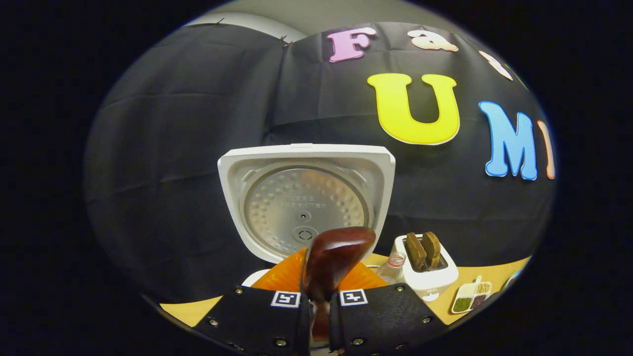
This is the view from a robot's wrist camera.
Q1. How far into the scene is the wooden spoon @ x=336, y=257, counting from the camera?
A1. 6.6 cm

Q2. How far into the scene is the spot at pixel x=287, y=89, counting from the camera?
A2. 73.1 cm

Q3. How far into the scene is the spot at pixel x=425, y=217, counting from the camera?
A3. 44.3 cm

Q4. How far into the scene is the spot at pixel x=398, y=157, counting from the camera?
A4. 48.7 cm

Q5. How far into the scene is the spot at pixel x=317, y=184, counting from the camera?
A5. 18.8 cm

